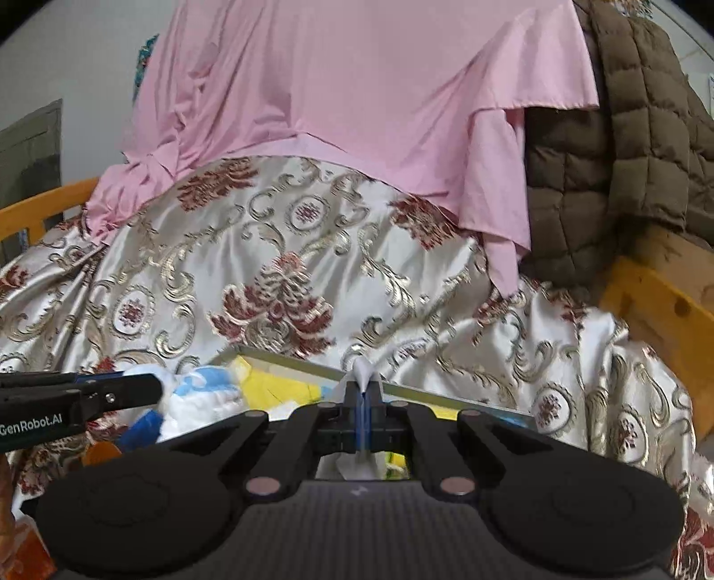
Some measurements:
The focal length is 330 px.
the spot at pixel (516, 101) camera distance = 457mm.
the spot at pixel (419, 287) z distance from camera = 453mm.
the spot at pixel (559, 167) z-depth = 492mm.
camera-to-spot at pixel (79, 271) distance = 391mm.
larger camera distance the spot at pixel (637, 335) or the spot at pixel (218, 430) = The spot at pixel (637, 335).
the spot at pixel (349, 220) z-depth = 470mm.
